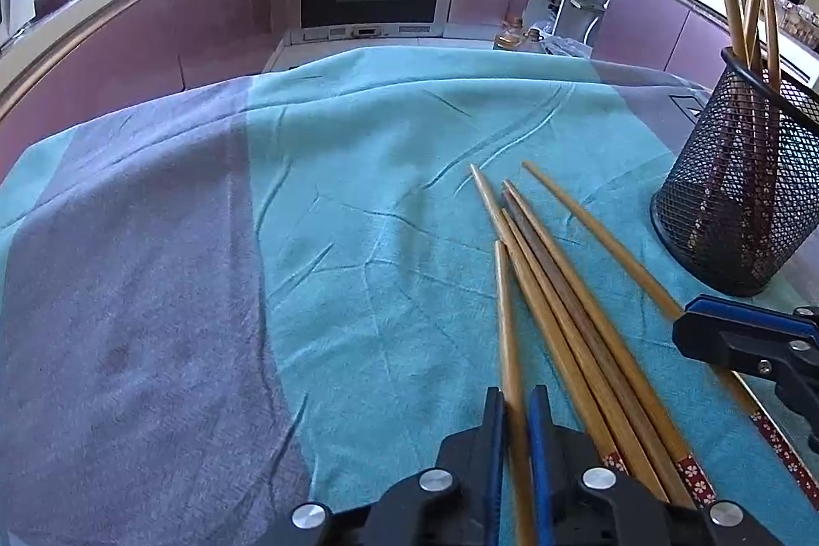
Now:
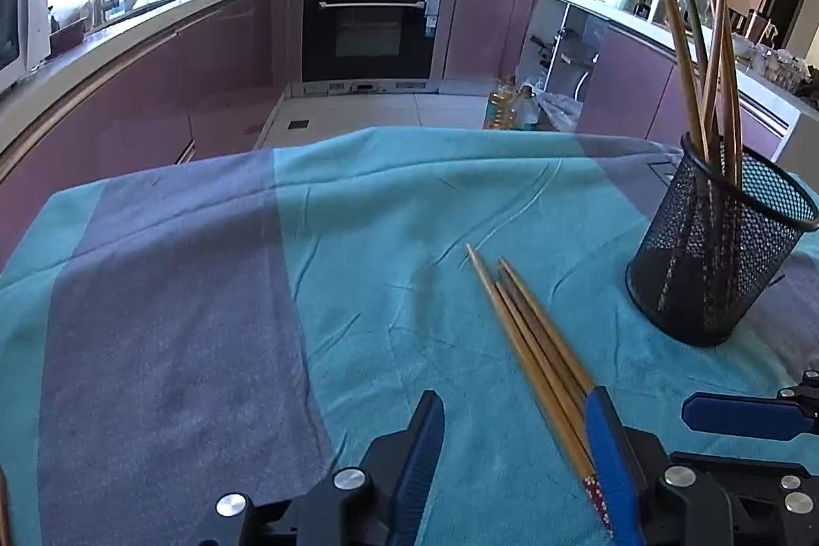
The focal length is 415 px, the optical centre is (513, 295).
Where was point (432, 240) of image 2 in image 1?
[425, 162]
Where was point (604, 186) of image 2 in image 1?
[624, 113]
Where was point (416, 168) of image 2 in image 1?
[409, 85]
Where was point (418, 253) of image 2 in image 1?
[407, 176]
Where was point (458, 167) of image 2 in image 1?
[458, 85]
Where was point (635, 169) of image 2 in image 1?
[656, 99]
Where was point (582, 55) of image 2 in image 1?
[593, 0]
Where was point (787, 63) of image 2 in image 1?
[808, 18]
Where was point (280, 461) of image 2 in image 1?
[228, 431]
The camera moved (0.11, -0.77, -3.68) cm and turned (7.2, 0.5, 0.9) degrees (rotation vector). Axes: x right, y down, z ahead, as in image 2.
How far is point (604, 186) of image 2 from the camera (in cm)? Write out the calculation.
Match in image 1: (624, 113)
Lens distortion: too large to triangulate
Depth by eye ≈ 31.2 cm
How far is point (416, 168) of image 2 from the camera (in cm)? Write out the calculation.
Match in image 1: (409, 85)
Lens distortion: too large to triangulate
Depth by eye ≈ 26.2 cm
